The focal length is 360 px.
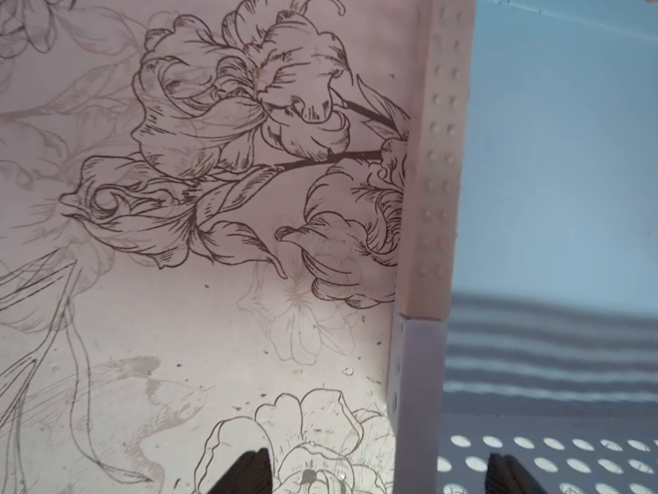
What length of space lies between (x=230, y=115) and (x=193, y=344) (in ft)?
0.309

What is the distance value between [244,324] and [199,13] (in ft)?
0.413

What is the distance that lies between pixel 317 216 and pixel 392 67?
73mm

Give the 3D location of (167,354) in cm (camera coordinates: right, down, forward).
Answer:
(-6.7, 4.4, 16.5)

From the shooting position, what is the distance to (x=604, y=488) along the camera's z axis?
11.8 centimetres

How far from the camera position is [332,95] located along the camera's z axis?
16.9cm

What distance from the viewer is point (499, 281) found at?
6.52 inches

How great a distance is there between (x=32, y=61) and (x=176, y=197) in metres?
0.072

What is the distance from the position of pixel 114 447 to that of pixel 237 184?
117 millimetres

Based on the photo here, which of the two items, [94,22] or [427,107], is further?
[94,22]

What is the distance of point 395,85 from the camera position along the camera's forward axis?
0.169 m

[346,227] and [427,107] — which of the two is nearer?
[427,107]

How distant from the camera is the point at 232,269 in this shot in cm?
16.6

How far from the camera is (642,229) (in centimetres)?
16.7

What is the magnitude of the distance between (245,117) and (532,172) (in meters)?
0.136

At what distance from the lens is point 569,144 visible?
0.167 m

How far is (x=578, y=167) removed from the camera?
0.166 meters

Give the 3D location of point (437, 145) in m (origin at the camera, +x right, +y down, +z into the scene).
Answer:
(0.027, -0.023, 0.088)

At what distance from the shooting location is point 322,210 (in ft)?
0.549

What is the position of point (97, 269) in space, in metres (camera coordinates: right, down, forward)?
(-0.094, 0.009, 0.165)
